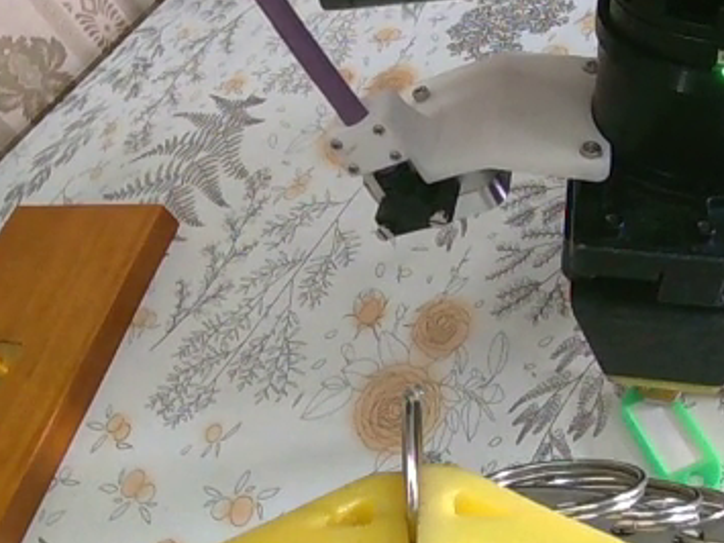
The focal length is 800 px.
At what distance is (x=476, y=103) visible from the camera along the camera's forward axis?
226mm

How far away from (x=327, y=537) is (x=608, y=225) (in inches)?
5.64

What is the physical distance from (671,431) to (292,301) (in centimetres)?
18.9

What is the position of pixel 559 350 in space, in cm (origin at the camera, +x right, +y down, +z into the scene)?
(8.2, 3.2, 32.9)

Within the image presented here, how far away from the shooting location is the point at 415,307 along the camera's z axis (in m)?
0.369

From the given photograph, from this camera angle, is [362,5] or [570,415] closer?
[362,5]

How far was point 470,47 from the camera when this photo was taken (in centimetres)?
46.0

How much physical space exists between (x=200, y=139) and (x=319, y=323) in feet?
0.597

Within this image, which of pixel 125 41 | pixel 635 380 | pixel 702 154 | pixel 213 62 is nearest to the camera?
pixel 702 154

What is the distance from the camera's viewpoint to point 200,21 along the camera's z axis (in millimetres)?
595

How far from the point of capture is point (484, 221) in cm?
38.2

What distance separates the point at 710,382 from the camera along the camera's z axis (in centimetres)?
24.1

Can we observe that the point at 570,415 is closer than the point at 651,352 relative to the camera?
No

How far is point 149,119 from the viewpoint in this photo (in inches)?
21.39

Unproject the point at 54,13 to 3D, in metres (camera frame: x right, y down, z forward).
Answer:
(-0.230, -0.194, 0.592)

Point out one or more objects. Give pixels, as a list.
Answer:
- silver wire keyring (410, 433)

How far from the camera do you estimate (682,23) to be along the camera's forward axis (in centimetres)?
16.7

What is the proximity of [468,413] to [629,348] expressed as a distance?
0.351ft
